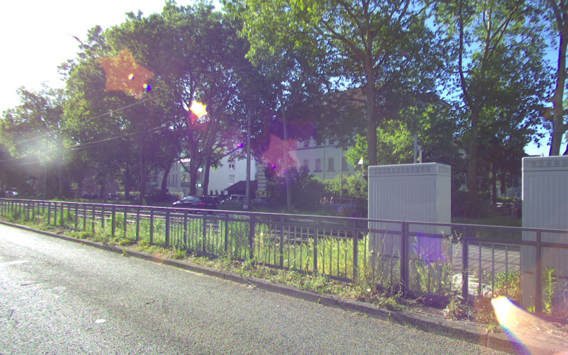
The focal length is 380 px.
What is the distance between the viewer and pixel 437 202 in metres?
4.54

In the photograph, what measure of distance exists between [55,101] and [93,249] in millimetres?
67014

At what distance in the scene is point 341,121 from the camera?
2700cm

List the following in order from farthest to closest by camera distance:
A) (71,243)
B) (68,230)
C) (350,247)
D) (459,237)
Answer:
(68,230) > (71,243) > (350,247) > (459,237)

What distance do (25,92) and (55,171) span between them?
948 inches

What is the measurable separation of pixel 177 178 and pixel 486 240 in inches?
3070

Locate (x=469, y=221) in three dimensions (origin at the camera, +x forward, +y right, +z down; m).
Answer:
(3.95, 2.02, 0.47)

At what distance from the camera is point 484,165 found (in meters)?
40.6

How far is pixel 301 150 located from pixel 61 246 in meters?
45.5

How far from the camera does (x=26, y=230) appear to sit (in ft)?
47.2

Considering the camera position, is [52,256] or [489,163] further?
[489,163]

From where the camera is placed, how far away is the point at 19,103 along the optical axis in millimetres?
62120

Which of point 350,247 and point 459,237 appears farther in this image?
point 350,247

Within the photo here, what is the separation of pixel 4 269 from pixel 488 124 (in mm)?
30955

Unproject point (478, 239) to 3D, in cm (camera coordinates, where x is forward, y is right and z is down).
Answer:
(390, 210, 64)

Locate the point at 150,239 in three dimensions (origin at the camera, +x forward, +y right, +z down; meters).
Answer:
(9.79, -3.39, 1.53)

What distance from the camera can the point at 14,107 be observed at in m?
59.3

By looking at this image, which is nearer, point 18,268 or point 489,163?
point 18,268

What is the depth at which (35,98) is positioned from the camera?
61.0 metres

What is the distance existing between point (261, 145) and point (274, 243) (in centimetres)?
2885

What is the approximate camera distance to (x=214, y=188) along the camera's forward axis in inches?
2855

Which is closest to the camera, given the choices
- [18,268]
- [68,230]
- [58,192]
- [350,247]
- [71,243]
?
[18,268]

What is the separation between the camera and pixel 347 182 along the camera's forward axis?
4892cm
